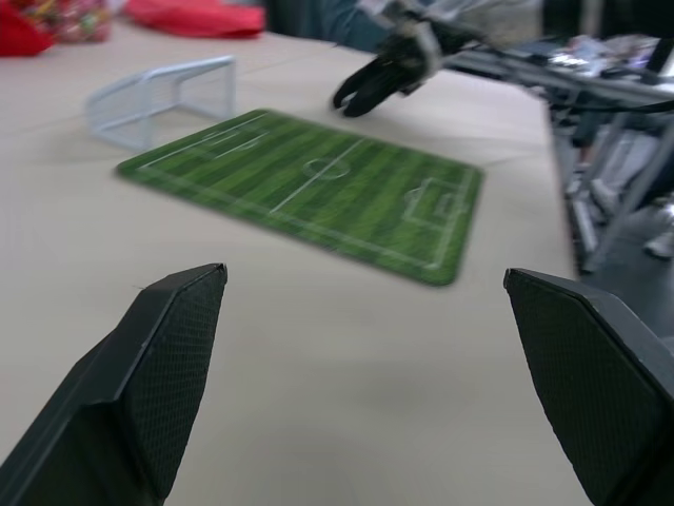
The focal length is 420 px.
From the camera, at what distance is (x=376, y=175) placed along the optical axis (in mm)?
319

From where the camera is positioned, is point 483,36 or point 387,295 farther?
point 483,36

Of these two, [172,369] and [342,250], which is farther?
[342,250]

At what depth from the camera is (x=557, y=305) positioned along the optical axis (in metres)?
0.080

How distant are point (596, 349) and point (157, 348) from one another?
0.231ft

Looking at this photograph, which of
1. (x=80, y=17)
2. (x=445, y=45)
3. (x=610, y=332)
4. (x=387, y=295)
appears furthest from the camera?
(x=80, y=17)

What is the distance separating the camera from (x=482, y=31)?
14.79 inches

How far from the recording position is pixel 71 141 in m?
0.300

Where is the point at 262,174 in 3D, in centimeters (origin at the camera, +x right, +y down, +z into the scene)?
(-5.3, -5.7, 29.5)

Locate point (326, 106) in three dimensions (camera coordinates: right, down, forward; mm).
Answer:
(-11, -164, 460)

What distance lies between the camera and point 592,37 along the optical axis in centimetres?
34.5

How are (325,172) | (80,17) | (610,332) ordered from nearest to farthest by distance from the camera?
(610,332) → (325,172) → (80,17)

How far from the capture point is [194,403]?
80mm

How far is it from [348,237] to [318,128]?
0.634 feet

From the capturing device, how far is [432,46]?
1.280ft

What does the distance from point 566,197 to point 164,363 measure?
35.2 centimetres

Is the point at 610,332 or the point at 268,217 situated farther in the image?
the point at 268,217

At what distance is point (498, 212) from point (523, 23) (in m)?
0.191

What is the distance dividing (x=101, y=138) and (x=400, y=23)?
282 mm

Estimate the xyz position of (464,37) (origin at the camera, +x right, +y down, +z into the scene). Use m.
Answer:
(0.120, -0.204, 0.386)

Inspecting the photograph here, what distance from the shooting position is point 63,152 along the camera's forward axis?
0.938 ft

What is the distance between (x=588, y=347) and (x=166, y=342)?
7.0 cm

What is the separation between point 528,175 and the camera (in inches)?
14.34
